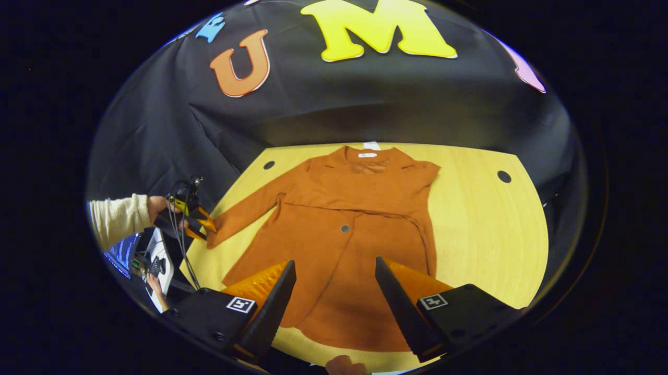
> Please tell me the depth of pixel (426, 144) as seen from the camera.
502 millimeters.
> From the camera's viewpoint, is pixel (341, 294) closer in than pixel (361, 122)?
Yes.
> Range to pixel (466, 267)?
214 millimeters.
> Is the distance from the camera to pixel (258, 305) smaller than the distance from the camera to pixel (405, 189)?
Yes.
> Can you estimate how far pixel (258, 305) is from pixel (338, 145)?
624 millimeters.
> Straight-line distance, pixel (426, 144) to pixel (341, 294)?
563 millimeters.
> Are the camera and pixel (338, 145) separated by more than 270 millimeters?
Yes.
